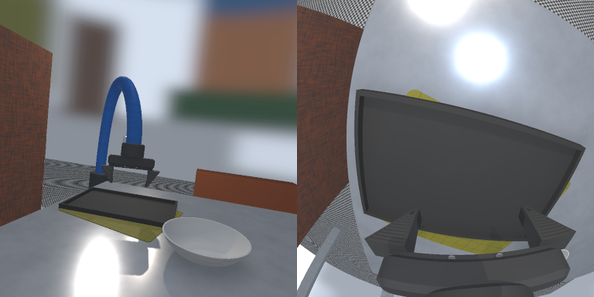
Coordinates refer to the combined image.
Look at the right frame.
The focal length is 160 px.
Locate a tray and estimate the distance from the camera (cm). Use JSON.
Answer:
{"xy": [455, 166], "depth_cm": 19.8}

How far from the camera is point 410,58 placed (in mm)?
155

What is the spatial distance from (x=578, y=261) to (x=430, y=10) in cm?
78.4

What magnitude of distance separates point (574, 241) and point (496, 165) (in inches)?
14.15

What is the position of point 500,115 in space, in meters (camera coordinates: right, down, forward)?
(0.062, -0.037, 0.171)

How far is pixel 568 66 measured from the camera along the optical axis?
0.134 metres

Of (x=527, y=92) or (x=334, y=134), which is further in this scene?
(x=334, y=134)

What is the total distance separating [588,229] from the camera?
24.7 cm

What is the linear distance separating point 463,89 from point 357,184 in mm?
218

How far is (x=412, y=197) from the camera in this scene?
0.225 metres

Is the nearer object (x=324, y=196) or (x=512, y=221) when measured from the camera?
(x=512, y=221)

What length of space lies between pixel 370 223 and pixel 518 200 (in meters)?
0.278

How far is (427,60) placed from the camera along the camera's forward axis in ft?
0.507

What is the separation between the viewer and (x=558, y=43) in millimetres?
125

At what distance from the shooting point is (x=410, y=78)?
16.4 centimetres

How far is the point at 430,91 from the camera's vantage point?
6.61 inches

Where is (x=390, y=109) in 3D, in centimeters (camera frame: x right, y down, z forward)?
(-6.5, -4.5, 17.7)

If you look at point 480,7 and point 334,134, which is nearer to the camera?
point 480,7
